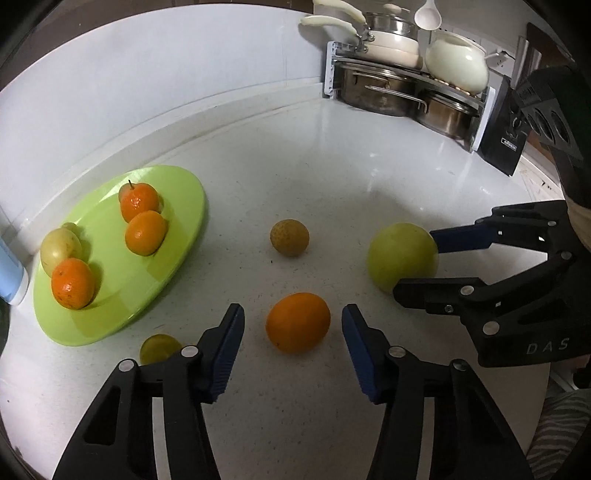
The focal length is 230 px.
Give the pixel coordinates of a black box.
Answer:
(504, 133)

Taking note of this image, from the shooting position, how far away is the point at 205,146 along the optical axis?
0.978 ft

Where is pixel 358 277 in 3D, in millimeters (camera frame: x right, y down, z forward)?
(47, 19, 156)

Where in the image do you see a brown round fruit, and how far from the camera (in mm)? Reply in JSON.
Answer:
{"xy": [289, 237], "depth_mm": 154}

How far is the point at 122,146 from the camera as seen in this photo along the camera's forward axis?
0.233m

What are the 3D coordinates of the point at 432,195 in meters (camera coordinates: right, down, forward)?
(0.166, -0.065, 0.226)

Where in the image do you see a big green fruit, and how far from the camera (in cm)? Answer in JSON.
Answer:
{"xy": [402, 257], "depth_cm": 12.1}

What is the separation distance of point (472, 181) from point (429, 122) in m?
0.244

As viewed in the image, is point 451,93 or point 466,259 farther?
point 451,93

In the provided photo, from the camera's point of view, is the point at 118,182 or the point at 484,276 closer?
the point at 484,276

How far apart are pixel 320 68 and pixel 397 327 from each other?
617mm

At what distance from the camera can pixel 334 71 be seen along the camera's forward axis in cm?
43.2

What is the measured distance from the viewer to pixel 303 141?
0.302 metres

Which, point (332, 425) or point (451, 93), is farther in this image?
point (451, 93)

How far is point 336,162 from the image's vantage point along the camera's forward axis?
261 millimetres

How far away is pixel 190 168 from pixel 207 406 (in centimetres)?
26.1

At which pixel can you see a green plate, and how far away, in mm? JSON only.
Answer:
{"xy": [185, 196], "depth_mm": 191}

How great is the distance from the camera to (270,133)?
32.2cm

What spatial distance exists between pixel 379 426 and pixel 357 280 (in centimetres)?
10.0

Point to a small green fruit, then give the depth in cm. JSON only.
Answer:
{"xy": [157, 348], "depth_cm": 9.7}

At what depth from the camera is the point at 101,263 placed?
0.154 metres

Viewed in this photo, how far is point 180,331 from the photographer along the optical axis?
0.420 ft
